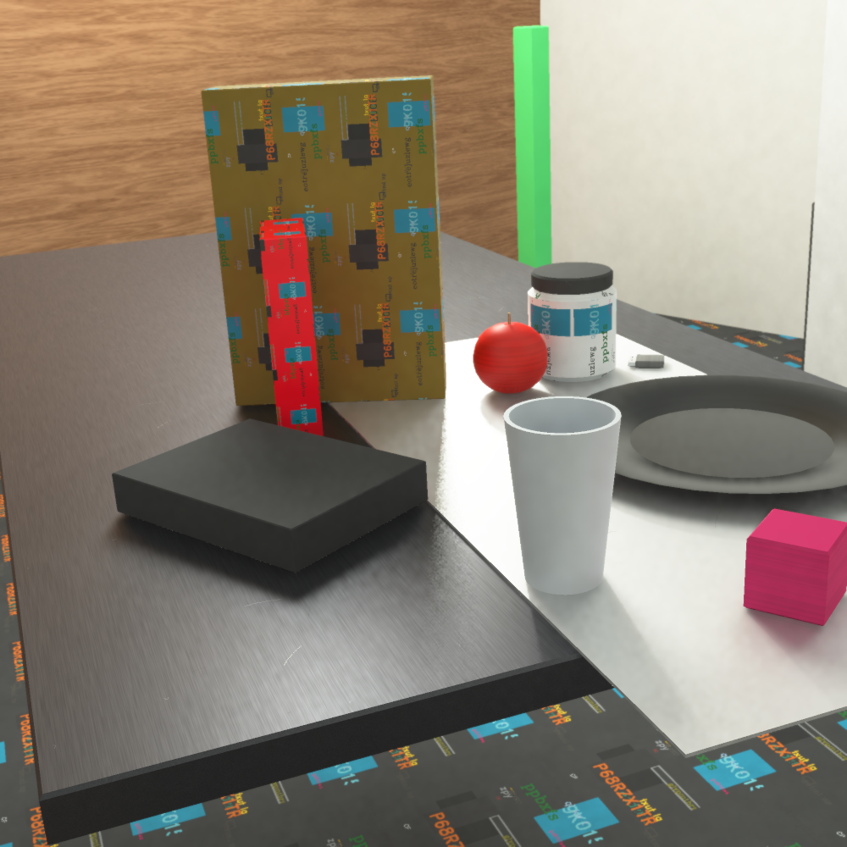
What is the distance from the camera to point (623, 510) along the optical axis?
771 mm

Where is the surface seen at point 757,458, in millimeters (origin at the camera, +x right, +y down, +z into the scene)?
(244, 26, 835)

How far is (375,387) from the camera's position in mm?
1014

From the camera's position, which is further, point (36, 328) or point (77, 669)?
point (36, 328)

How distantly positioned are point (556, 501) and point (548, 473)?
1.8cm

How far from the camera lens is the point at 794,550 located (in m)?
0.611

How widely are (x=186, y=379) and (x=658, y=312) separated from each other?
3.687m

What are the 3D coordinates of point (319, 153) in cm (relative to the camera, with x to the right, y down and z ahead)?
(-8.6, -22.4, 94.8)

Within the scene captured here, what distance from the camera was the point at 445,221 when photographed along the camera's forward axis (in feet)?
14.741

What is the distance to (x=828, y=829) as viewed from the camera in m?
1.701

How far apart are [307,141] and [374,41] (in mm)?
3314

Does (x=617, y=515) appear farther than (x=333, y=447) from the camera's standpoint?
No

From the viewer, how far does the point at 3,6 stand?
3.141 m

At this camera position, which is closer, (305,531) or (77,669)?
(77,669)

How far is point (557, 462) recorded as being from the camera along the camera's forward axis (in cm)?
62.8

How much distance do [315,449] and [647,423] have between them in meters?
0.275

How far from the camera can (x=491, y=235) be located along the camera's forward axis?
15.392 feet
